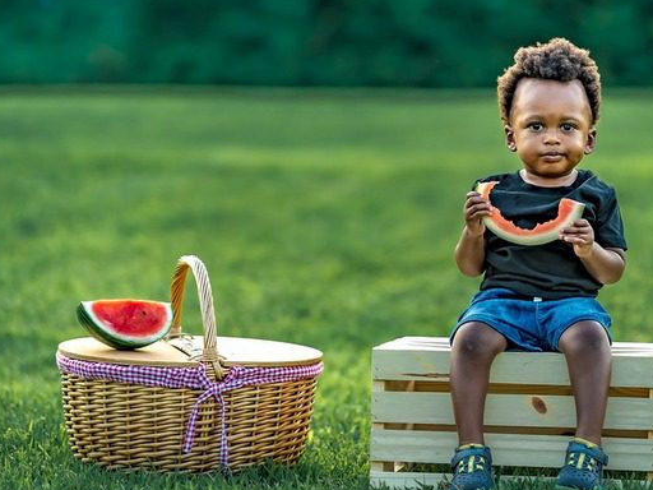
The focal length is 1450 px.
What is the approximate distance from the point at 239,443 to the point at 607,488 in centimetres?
118

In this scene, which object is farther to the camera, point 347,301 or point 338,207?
point 338,207

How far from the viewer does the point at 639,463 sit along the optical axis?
4.33 m

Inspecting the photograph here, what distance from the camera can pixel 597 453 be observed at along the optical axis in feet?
13.9

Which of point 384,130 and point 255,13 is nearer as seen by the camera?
point 384,130

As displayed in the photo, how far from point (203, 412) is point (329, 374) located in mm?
2801

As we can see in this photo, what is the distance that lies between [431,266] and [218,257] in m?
1.79

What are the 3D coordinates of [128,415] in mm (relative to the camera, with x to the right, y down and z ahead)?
(-630, 541, 4620)

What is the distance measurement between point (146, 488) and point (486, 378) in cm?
108

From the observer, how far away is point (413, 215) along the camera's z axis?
13787 millimetres

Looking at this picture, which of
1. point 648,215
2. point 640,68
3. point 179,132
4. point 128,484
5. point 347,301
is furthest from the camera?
point 640,68

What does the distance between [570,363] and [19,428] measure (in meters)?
2.31

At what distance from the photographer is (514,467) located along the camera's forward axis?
4.42m

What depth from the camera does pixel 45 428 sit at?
552cm

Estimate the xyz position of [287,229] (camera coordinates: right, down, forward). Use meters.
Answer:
(-0.36, -0.15, 13.25)

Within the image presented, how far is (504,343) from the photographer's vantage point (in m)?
4.39

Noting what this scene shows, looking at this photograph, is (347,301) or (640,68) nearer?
(347,301)

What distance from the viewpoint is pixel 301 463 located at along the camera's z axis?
4.91 m

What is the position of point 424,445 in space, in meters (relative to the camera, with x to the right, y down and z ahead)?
(0.30, 0.62, 4.48)

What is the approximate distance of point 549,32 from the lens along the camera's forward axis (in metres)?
33.2

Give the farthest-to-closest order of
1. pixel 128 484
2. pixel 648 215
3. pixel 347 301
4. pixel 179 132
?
pixel 179 132, pixel 648 215, pixel 347 301, pixel 128 484

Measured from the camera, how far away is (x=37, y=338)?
853 centimetres

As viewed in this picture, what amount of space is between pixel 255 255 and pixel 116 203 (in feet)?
8.63
